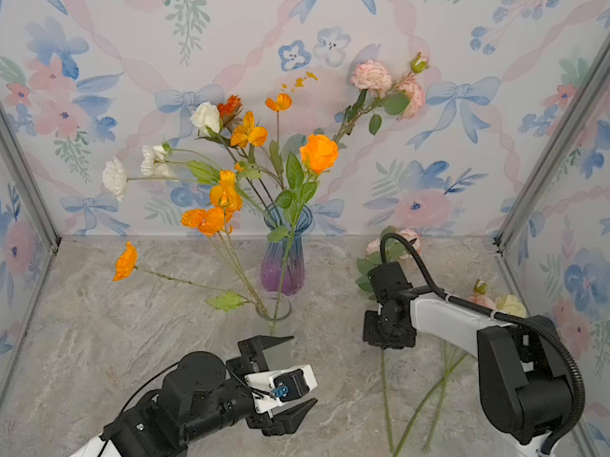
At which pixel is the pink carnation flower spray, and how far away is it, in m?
(401, 95), 0.931 m
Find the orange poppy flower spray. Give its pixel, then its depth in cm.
(246, 135), 87.5 cm
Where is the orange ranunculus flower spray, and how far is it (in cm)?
(211, 221), 71.7 cm
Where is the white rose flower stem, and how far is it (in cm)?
(205, 116), 83.8 cm
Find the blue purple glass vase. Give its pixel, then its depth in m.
(283, 265), 1.066 m
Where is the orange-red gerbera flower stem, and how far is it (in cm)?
(227, 110), 87.7 cm
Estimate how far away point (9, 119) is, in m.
0.999
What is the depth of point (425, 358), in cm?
101.9
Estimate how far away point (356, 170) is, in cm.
111.2
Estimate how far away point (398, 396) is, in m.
0.965
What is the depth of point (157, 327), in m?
1.064
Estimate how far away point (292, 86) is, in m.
0.963
